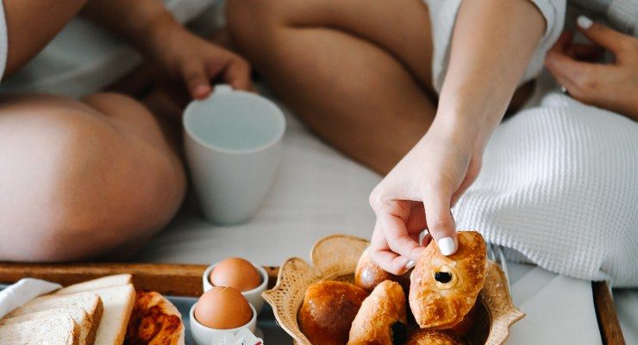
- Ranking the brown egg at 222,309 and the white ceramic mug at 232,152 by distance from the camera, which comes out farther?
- the white ceramic mug
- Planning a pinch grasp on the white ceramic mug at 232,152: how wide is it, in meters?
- roughly 0.092 meters
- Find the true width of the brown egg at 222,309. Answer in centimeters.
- roughly 4.3 centimeters
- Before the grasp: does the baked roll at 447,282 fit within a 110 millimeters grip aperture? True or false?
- true
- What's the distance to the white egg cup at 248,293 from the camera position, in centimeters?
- roughly 82.7 centimeters
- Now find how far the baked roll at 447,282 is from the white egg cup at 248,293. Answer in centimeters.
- roughly 17.4 centimeters
